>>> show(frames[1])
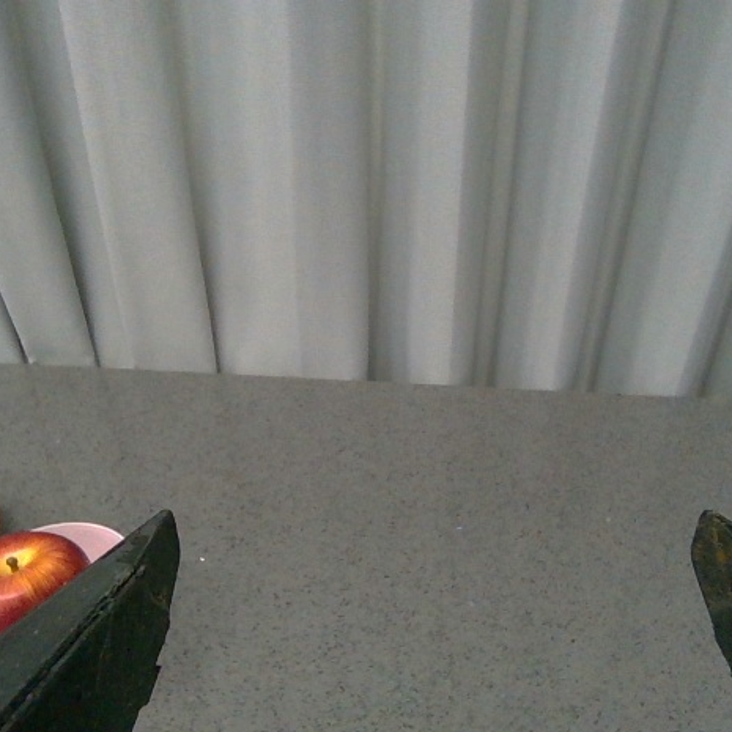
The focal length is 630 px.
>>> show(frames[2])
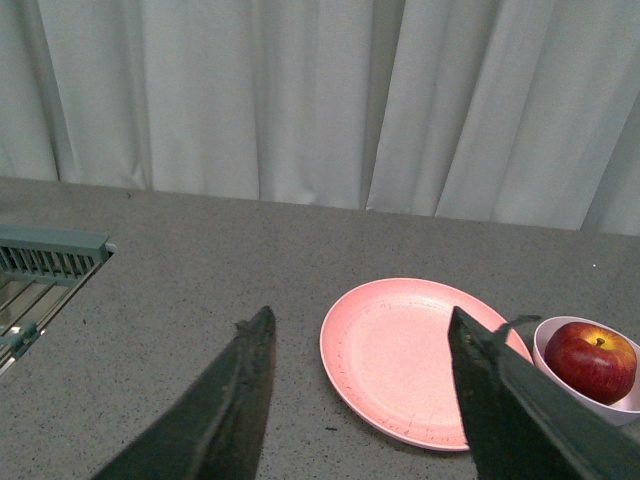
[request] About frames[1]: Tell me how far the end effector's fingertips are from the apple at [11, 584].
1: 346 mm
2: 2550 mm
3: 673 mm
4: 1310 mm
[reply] 1
